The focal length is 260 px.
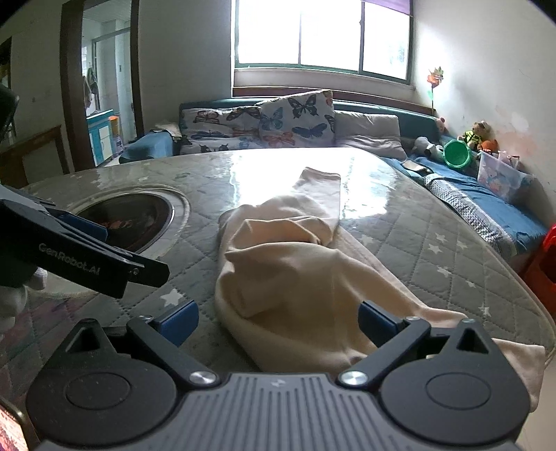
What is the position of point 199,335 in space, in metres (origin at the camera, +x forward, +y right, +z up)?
(0.201, -0.067, -0.080)

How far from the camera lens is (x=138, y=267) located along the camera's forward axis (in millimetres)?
141

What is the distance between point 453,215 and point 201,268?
426mm

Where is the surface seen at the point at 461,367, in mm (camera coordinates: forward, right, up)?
(51, 50, -35)

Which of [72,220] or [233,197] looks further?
[233,197]

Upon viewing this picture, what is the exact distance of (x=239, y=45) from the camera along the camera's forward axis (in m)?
2.085

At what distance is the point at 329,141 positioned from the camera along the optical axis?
1.793 m

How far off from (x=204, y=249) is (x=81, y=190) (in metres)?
0.420

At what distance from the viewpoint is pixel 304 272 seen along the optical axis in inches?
7.36

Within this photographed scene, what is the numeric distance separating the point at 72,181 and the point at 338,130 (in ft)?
5.766

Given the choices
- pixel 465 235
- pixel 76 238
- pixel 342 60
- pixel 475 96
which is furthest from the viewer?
pixel 342 60

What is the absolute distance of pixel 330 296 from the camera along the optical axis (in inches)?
7.48

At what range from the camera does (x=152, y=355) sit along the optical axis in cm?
6.5

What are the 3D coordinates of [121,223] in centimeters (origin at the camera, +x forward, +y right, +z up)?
(34.7, -24.5, 2.7)

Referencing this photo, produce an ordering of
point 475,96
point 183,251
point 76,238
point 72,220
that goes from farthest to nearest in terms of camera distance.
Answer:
point 475,96
point 183,251
point 72,220
point 76,238

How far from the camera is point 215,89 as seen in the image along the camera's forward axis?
1.743m

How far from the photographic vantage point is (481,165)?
4.532 feet

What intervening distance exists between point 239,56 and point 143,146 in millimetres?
1718

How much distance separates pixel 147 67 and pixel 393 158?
6.784 ft

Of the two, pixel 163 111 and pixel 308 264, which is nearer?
pixel 308 264

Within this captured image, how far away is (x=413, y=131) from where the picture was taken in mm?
1897

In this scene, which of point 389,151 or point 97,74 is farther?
point 97,74

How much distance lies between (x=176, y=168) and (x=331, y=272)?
1.580ft
